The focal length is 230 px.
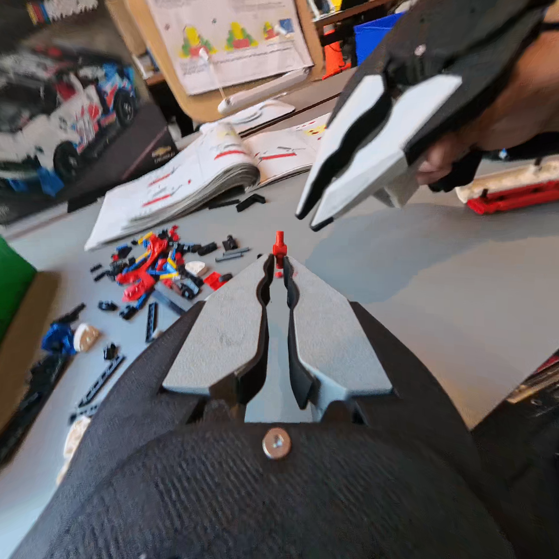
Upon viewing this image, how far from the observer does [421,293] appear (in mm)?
196

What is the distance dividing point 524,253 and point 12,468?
0.44m

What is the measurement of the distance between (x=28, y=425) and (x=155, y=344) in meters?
0.22

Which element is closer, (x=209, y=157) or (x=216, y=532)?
(x=216, y=532)

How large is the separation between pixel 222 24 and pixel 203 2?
0.04 meters

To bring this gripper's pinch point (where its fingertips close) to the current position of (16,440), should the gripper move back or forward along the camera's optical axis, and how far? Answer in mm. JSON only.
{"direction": "forward", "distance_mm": 30}

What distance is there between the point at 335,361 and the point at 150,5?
0.62 m

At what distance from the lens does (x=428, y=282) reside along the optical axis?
20.1 cm

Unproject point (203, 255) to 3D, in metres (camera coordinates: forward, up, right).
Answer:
(0.287, 0.029, -0.093)

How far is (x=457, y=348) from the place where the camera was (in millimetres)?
164

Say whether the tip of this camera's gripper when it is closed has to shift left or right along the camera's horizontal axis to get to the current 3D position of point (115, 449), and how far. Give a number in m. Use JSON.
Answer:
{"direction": "left", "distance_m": 0.036}

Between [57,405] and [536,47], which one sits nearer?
[536,47]

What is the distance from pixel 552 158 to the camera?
0.888ft

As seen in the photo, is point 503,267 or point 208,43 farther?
point 208,43

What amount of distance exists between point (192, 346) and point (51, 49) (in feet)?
1.89

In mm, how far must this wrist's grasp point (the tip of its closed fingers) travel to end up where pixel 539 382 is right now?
258

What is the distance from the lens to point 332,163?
0.530ft

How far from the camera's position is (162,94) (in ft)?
4.98

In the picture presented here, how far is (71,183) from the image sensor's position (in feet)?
1.56

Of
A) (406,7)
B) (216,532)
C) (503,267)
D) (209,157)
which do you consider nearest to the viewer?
(216,532)

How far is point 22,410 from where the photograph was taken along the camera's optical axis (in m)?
0.20

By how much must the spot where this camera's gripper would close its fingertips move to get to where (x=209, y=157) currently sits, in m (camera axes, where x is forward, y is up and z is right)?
(0.228, 0.183, -0.114)

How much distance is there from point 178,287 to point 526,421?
1.133 ft

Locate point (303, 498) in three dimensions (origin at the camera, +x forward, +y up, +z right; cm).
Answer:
(4.3, -4.0, 0.4)

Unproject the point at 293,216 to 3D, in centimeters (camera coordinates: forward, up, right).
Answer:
(30.1, 8.0, 1.8)

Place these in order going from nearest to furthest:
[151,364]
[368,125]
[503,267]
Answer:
1. [151,364]
2. [368,125]
3. [503,267]

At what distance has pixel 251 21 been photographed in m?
0.45
